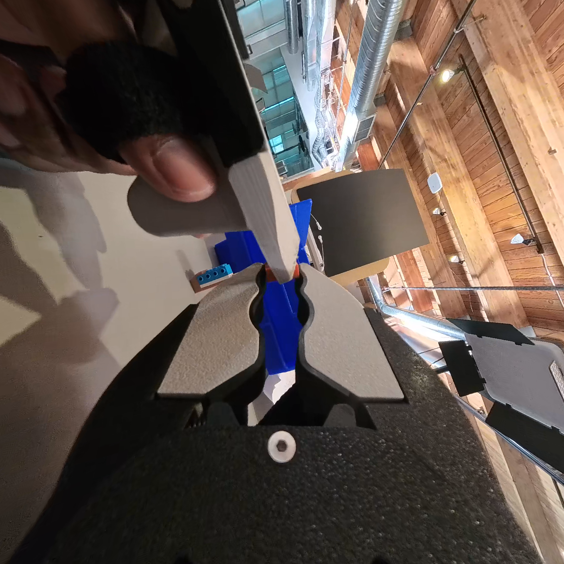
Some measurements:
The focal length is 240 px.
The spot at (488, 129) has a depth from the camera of 2.76 m.
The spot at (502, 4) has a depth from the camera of 2.08 m.
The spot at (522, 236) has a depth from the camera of 2.79 m.
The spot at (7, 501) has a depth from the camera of 0.08 m.
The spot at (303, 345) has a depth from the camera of 0.08 m.
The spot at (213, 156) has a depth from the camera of 0.08 m.
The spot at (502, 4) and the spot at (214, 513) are 3.75 m apart.
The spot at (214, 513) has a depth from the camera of 0.04 m.
